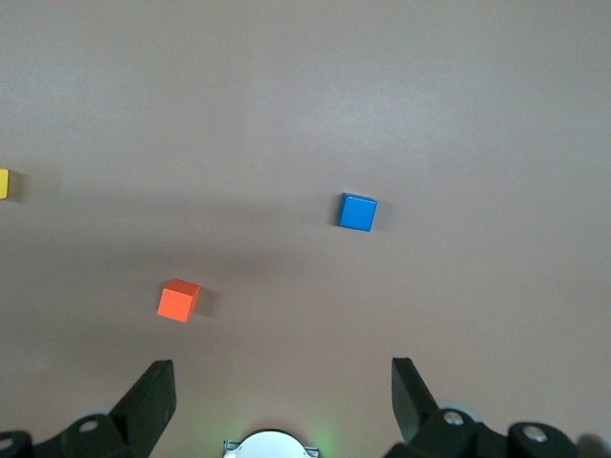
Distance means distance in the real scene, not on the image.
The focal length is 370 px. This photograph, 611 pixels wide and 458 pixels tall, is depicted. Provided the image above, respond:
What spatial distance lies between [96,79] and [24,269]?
357 millimetres

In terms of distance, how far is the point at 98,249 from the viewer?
641 millimetres

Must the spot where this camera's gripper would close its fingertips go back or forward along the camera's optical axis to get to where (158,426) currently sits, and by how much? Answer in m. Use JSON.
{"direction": "back", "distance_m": 0.033}

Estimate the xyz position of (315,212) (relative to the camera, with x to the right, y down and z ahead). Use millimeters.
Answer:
(13, -31, 629)

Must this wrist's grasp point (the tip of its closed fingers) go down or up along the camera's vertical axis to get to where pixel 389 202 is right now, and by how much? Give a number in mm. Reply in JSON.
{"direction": "up", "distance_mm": 107}

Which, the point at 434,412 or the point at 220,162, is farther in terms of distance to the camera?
the point at 220,162

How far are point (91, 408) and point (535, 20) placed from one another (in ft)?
3.378

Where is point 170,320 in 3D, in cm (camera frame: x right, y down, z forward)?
(-25.0, 16.3, 66.9)

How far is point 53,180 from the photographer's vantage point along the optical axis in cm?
61.6

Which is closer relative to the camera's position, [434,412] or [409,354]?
[434,412]

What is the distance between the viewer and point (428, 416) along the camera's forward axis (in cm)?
11.2

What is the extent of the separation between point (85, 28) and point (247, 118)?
28.3 centimetres

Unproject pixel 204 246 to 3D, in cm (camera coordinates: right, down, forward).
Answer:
(-17.9, 2.8, 64.1)

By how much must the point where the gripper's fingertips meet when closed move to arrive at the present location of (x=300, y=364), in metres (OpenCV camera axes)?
(-0.003, 0.189, 0.523)

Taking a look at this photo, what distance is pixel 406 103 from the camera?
0.593m

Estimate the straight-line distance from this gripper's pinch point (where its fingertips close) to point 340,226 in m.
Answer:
0.479

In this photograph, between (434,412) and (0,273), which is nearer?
(434,412)

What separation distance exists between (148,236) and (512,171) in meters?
0.628

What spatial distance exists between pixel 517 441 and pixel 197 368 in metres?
0.682

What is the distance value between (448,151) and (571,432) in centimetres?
61.0

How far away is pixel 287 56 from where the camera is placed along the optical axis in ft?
1.895

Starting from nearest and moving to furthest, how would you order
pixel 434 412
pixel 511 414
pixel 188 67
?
pixel 434 412 → pixel 188 67 → pixel 511 414

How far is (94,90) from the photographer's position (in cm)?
58.6

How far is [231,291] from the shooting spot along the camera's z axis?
657mm

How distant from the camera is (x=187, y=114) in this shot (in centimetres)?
59.5

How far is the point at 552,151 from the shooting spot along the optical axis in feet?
1.991

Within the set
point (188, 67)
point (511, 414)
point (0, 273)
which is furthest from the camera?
point (511, 414)
